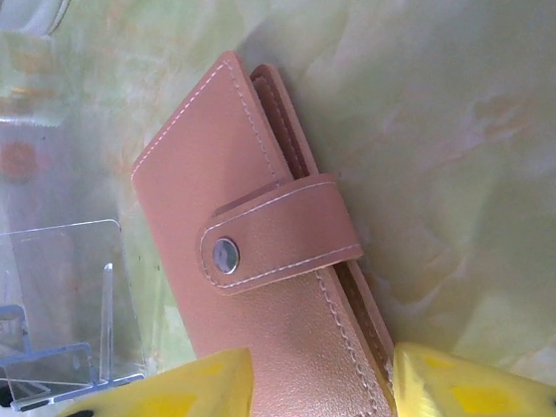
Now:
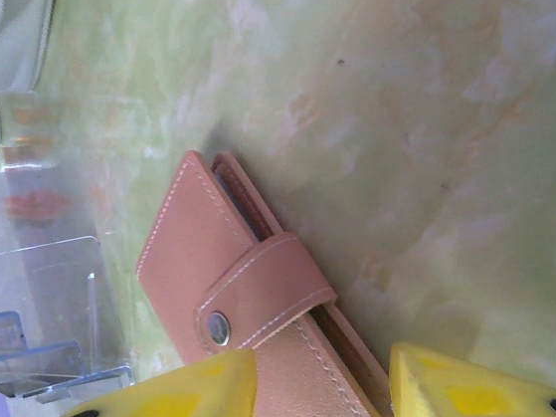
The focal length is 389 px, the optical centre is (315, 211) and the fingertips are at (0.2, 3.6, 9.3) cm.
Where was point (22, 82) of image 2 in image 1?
[40, 22]
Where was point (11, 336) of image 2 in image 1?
[11, 335]
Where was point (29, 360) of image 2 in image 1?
[30, 365]
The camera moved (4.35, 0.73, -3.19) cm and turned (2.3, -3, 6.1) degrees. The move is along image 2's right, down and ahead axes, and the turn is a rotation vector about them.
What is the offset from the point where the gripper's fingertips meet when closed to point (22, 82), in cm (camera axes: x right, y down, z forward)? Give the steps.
Same point in image 1: (40, 22)
Lens distortion: small
With the camera's turn undone = (40, 22) rotated by (-2.3, 3, -6.1) degrees = (57, 75)
Shift in x = 57 - 22 = 35 px
Pixels from centre = 57 - 315 = -258 px
Depth = (focal length × move right - pixels from centre × move ahead) / shift = (389 × 4.35 - (-258) × (-3.19)) / 35 = (1692.15 - 823.02) / 35 = 869.13 / 35 = 24.8 cm
Right of the camera ≈ -19.0 cm
Down from the camera ≈ -8.4 cm
From the fingertips = (right, down, depth) - fingertips = (-19.0, -8.4, 24.8) - (0.2, 3.6, 9.3) = (-19.2, -12.0, 15.5) cm
If I closed now, would that point be between the fingertips? no
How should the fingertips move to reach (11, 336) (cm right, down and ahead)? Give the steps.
Same point in image 1: (11, 335)
Lens distortion: small
With the camera's turn undone = (11, 335) rotated by (-2.3, 3, -6.1) degrees = (53, 377)
Shift in x = 53 - 11 = 42 px
Pixels from centre = 53 - 315 = -262 px
Depth = (focal length × move right - pixels from centre × move ahead) / shift = (389 × 4.35 - (-262) × (-3.19)) / 42 = (1692.15 - 835.78) / 42 = 856.37 / 42 = 20.4 cm
Right of the camera ≈ -16.2 cm
Down from the camera ≈ 6.6 cm
From the fingertips = (right, down, depth) - fingertips = (-16.2, 6.6, 20.4) - (0.2, 3.6, 9.3) = (-16.4, 3.0, 11.1) cm
If I closed now, would that point be between the fingertips? no
